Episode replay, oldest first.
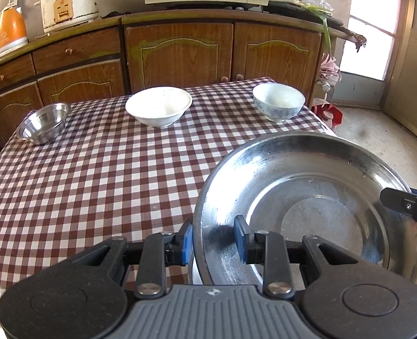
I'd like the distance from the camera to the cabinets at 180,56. Roughly 683 millimeters
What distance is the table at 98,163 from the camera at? Roughly 388 millimeters
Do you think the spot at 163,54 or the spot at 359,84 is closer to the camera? The spot at 163,54
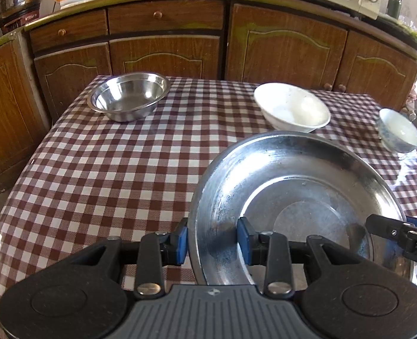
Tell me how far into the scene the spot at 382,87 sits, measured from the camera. Roughly 581 millimeters
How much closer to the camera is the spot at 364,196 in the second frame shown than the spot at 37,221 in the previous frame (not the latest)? 108 millimeters
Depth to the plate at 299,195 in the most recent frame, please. Roughly 183 millimeters
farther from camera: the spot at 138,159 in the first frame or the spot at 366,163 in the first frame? The spot at 138,159 in the first frame
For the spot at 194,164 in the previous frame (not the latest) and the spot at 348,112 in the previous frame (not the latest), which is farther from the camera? The spot at 348,112 in the previous frame (not the latest)
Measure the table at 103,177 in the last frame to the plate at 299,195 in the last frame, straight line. Roughly 262 millimeters
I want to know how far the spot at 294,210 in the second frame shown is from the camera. Roughly 175 millimeters
